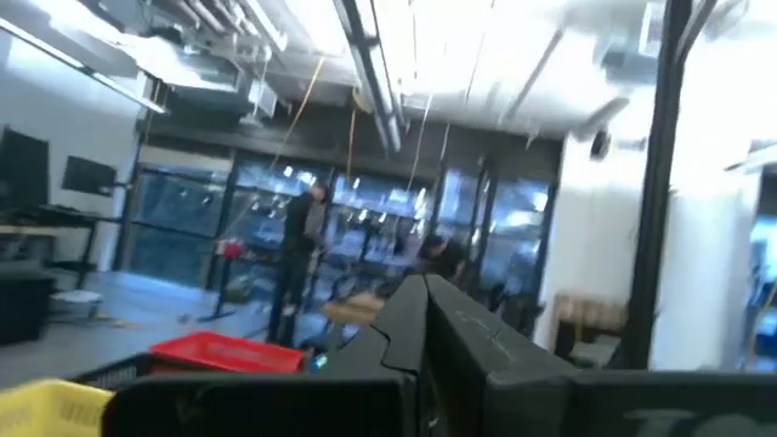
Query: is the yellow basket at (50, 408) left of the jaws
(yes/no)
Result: Yes.
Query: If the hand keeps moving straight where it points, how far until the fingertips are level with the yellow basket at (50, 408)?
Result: 14.4 centimeters.
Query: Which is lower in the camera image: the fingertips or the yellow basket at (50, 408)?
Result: The yellow basket at (50, 408).
